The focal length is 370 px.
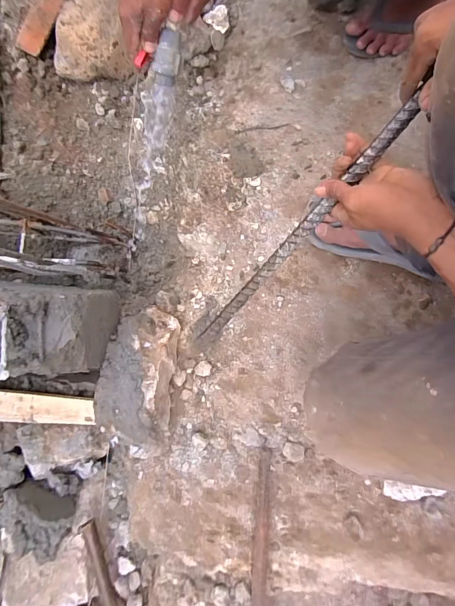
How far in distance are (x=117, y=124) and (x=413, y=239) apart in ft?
2.16

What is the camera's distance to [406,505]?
0.68 meters

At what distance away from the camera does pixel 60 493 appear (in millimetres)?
729

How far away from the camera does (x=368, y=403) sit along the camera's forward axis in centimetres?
45.6

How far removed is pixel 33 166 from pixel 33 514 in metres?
0.64

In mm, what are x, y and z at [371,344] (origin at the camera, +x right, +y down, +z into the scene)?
(184, 43, 486)

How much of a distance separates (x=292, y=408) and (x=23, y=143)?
2.552 feet

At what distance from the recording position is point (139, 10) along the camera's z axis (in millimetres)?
428

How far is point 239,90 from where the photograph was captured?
0.68m

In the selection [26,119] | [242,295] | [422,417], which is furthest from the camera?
[26,119]

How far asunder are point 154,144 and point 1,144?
0.43m

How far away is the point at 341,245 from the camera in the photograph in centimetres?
62.2

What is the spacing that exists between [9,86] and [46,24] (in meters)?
0.19

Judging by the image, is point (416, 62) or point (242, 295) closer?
point (416, 62)

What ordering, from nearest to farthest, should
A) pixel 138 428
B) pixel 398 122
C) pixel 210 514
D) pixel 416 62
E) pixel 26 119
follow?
pixel 416 62, pixel 398 122, pixel 138 428, pixel 210 514, pixel 26 119

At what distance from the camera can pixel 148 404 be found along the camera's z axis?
0.64 metres

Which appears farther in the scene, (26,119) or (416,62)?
(26,119)

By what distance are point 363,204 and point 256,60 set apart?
0.50 metres

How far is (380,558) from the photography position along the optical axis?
0.69 m

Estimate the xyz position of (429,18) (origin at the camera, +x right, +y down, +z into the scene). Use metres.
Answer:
(0.187, -0.263, 0.282)

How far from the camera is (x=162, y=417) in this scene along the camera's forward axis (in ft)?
2.18

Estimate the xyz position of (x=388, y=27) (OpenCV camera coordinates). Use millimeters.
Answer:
(308, -528, 590)

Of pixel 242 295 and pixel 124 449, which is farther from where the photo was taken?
pixel 124 449
